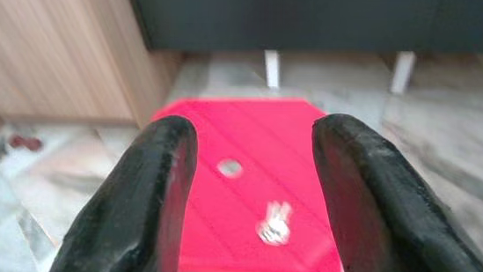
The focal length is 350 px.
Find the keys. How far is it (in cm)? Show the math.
Pixel: (273, 223)
Edge pixels: (262, 223), (288, 224)
Span in pixels = √((288 - 262)² + (224 - 223)²) = 26 px
Physical span ≈ 2.9 cm
Distance from the camera = focal length · physical span / span in pixels = 350 · 2.9 / 26 = 39.0 cm
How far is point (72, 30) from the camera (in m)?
0.851
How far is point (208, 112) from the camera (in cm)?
53.7
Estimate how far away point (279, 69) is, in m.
1.187
